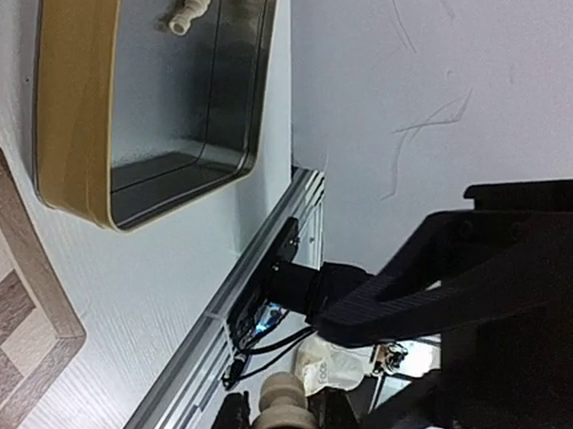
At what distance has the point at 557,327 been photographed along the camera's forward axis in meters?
0.12

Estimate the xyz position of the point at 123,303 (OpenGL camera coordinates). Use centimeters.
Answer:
(-12.7, -7.0, -33.5)

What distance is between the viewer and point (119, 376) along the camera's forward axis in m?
0.35

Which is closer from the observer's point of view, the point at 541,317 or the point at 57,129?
the point at 541,317

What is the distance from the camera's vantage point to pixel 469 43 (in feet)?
1.59

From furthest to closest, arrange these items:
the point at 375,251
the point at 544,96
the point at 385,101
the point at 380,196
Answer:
the point at 375,251 > the point at 380,196 > the point at 385,101 > the point at 544,96

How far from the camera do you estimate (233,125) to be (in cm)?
37.3

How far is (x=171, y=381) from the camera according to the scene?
1.406 feet

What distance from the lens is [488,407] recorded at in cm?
13.3

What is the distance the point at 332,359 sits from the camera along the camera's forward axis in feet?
3.01

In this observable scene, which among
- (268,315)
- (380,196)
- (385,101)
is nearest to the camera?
(385,101)

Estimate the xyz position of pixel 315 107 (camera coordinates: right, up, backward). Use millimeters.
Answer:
(40, 149, -618)

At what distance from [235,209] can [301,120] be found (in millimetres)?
208

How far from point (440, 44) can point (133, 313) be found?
447 mm

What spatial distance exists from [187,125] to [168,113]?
0.03 m

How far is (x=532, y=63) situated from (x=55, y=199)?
0.52 m

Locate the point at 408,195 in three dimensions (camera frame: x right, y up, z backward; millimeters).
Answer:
(181, 27, -658)

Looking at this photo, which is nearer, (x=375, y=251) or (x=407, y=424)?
(x=407, y=424)

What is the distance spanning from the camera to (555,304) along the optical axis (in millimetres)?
123

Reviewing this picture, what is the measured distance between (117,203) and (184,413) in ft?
0.97

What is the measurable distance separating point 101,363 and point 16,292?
144mm

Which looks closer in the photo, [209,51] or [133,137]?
[133,137]

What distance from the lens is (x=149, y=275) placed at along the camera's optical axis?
365 mm
